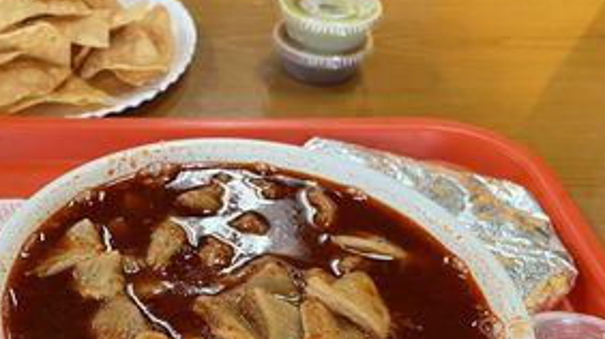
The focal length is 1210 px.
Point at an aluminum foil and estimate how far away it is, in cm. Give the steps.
Pixel: (483, 217)
Opposite edges: (314, 138), (576, 275)
Size in the image = sqrt((576 - 314)**2 + (275 - 138)**2) = 296 px
True size ~ 13.9 cm
Distance from the camera = focal length * true size / size in the image = 1210 * 13.9 / 296 = 56.8 cm
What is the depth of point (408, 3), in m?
0.768
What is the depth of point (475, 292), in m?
0.462
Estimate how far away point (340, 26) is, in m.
0.663
